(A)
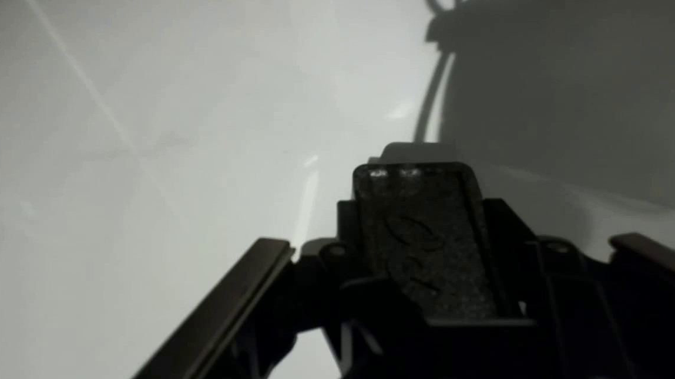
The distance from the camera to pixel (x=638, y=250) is 11.7 cm.
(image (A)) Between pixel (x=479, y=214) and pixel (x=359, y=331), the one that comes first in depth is pixel (x=359, y=331).
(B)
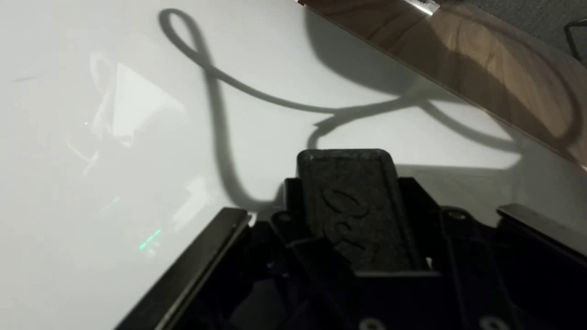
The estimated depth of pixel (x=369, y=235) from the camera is 14.2 cm.
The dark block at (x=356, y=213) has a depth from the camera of 14.9 cm.
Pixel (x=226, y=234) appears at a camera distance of 11.0 cm.
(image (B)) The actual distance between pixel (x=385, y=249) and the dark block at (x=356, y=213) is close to 2.0 cm.
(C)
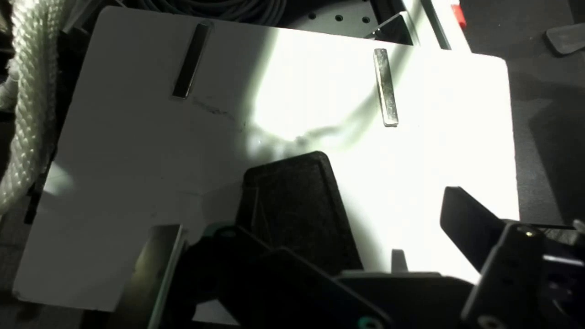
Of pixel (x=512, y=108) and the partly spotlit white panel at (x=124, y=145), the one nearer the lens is the partly spotlit white panel at (x=124, y=145).
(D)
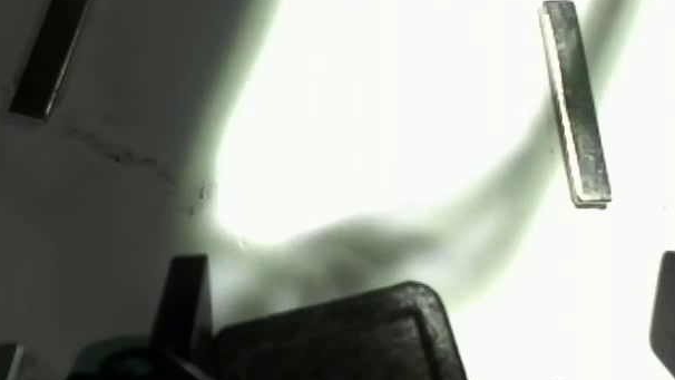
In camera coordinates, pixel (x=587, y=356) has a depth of 19.8 cm.
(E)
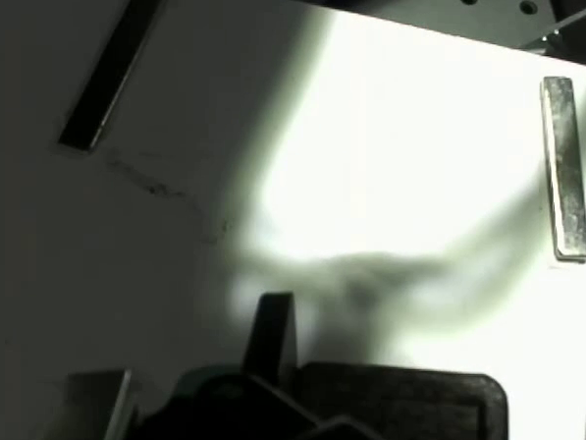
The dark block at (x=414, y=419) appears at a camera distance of 17.3 cm.
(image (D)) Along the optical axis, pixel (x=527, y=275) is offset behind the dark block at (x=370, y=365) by 3.2 cm.
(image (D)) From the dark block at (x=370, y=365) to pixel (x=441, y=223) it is 4.8 cm.
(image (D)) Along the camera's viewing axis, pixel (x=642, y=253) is 21.0 cm out.
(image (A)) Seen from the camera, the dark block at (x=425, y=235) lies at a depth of 15.1 cm.
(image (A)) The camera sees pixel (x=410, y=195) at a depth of 16.0 cm.
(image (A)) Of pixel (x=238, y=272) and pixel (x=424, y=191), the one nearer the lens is pixel (x=238, y=272).
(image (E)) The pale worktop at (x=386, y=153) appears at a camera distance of 21.2 cm.
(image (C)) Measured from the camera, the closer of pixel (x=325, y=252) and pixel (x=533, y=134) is pixel (x=325, y=252).
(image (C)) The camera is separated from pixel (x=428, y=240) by 20.7 cm.
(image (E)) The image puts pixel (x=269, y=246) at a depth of 20.1 cm.
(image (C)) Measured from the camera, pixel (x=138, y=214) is 20.3 cm away.
